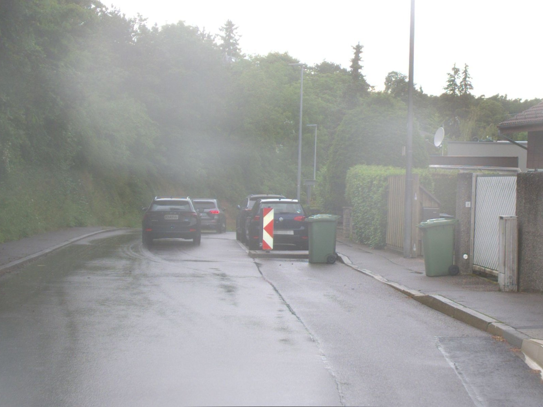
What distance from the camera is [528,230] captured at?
57.6 feet

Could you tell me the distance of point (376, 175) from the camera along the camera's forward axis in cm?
3172

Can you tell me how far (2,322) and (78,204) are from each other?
114ft

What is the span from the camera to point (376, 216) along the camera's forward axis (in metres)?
31.4

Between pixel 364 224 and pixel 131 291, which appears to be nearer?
pixel 131 291

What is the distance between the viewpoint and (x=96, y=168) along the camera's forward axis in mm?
62490

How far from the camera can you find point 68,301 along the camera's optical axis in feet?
53.6

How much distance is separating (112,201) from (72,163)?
1215cm

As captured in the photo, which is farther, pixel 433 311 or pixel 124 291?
pixel 124 291

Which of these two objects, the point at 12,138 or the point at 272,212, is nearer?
the point at 272,212

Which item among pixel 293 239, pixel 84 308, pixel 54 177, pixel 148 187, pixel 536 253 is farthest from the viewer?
pixel 148 187

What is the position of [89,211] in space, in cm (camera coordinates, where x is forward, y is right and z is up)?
(5013, -782, -36)

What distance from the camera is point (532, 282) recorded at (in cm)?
1752

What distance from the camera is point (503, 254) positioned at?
2037 cm

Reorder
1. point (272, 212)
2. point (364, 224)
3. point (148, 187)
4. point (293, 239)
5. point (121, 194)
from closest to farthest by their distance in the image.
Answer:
point (272, 212) → point (293, 239) → point (364, 224) → point (121, 194) → point (148, 187)

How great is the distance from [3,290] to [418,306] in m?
6.35

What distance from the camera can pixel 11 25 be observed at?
79.3 ft

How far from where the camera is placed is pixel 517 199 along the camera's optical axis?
19.5m

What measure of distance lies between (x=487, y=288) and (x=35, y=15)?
460 inches

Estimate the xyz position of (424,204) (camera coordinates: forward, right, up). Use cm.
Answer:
(2638, 348, -3)

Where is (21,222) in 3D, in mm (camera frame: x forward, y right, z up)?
(33132, -7124, -534)

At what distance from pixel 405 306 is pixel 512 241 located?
2413 millimetres

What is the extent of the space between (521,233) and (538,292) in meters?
0.94
